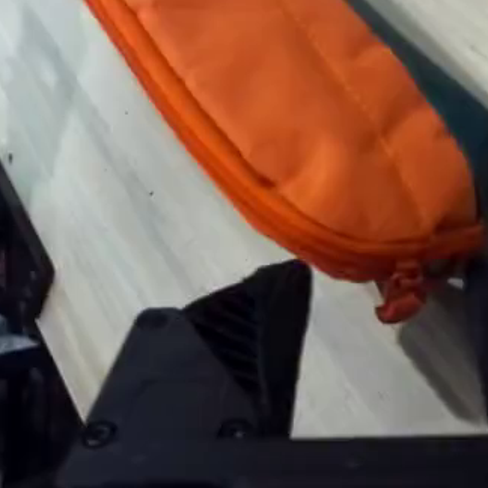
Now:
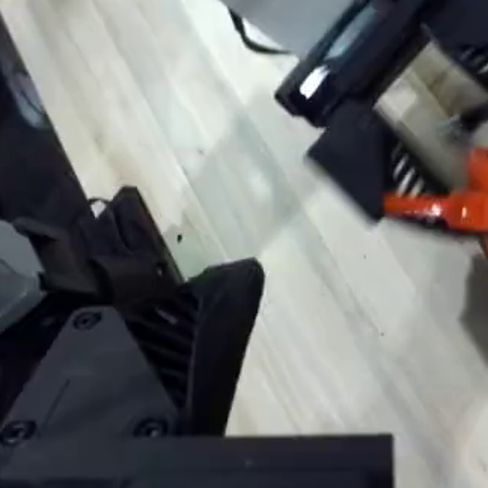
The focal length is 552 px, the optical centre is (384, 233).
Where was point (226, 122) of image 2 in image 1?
[19, 23]
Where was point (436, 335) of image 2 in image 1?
[190, 178]
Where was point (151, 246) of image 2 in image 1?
out of view
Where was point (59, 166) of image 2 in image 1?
hidden
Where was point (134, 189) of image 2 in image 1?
out of view
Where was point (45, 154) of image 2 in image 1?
hidden
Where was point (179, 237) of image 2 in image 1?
[10, 157]
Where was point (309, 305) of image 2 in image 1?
[100, 188]
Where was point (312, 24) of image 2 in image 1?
out of view
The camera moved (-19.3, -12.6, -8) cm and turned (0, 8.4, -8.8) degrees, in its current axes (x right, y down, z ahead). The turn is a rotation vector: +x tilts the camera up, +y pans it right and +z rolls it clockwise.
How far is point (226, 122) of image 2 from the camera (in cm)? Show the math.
In image 1: (19, 23)
Lens distortion: small
With the camera's turn undone = (19, 23) rotated by (0, -8.4, 8.8) degrees = (-67, -67)
Parallax in x = -67 - 226 = -293 px
Pixels from centre = -67 - 384 = -451 px
Depth = (focal length * move right - pixels from centre * move ahead) / parallax = (552 * (-19.3) - (-451) * (-8)) / (-293) = (-10653.6 - 3608) / (-293) = -14261.6 / (-293) = 48.7 cm
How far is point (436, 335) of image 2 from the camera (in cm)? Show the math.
In image 1: (190, 178)
Lens distortion: small
With the camera's turn undone = (190, 178) rotated by (0, -8.4, 8.8) degrees = (106, 137)
Parallax in x = 106 - 436 = -330 px
Pixels from centre = 106 - 384 = -278 px
Depth = (focal length * move right - pixels from centre * move ahead) / parallax = (552 * (-19.3) - (-278) * (-8)) / (-330) = (-10653.6 - 2224) / (-330) = -12877.6 / (-330) = 39.0 cm
